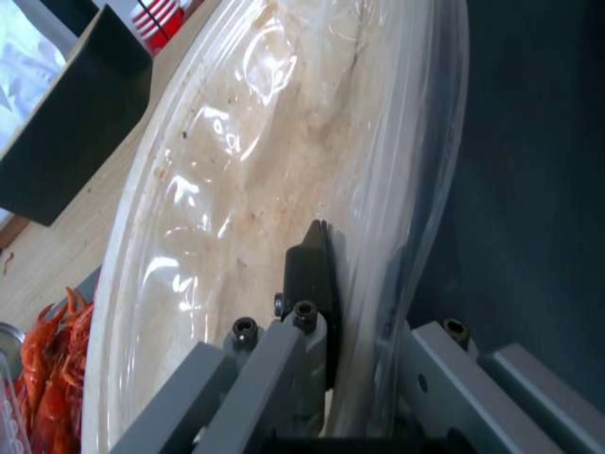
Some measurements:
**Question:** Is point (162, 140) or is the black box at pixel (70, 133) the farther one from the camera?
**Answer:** the black box at pixel (70, 133)

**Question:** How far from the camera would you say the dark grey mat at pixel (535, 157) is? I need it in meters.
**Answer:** 0.119 meters

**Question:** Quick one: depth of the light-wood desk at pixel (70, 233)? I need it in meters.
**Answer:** 0.378 meters

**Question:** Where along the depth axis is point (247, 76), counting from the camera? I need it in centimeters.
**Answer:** 16.7 centimeters

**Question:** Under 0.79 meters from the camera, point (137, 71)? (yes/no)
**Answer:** yes

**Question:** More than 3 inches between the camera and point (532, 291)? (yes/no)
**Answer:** yes

